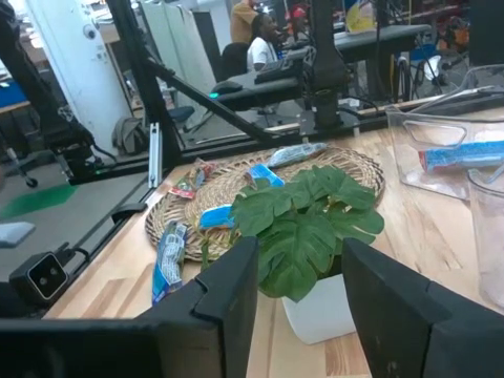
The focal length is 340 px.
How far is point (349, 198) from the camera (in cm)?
22.9
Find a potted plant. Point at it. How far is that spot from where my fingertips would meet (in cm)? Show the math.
Where the fingertips would meet: at (302, 249), depth ≈ 10.9 cm
Potted plant: at (303, 214), depth ≈ 21.7 cm
Forward = object depth − fingertip depth = 21.7 − 10.9 = 10.8 cm
Right of the fingertips ≈ 1.1 cm
Down from the fingertips ≈ -0.4 cm
Straight-line distance = √(forward² + right² + down²) = √(10.8² + 1.1² + (-0.4)²) = 10.9 cm
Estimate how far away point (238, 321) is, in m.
0.07
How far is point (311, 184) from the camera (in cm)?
25.0
